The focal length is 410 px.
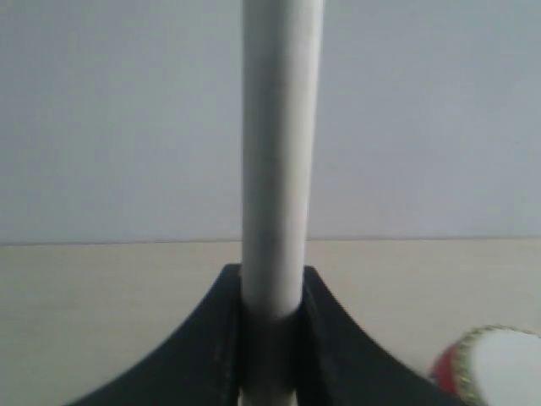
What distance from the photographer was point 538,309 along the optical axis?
1.755 ft

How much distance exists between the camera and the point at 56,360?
1.421ft

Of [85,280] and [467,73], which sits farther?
[85,280]

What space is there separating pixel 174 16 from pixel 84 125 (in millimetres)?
160

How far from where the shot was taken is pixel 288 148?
0.241ft

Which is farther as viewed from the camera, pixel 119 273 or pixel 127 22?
pixel 119 273

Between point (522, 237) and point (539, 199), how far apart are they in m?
0.075

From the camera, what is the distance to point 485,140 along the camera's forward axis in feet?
1.737

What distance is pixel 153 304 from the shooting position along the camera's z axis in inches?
19.56

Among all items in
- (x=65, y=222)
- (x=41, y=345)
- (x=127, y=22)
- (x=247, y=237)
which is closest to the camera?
(x=247, y=237)

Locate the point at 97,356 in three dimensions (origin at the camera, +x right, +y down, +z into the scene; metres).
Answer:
(-0.180, 0.181, 0.440)

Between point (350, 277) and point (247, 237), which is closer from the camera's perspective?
point (247, 237)

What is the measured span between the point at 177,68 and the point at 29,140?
19.0cm

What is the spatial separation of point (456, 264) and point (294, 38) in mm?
598

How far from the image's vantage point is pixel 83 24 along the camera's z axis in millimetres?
394

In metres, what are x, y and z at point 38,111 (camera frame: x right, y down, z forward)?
(-0.245, -0.077, 0.445)

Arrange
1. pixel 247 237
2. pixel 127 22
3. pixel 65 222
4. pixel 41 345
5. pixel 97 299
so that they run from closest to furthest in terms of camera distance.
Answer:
pixel 247 237
pixel 127 22
pixel 41 345
pixel 97 299
pixel 65 222

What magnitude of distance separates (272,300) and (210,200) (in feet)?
1.525

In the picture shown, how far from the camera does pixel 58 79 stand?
0.425m

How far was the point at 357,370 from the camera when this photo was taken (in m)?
0.069

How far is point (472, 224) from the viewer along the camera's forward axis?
61.9 cm

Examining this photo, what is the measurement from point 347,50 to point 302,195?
39.3 centimetres

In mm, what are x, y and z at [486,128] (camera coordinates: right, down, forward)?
(269, -68, 519)
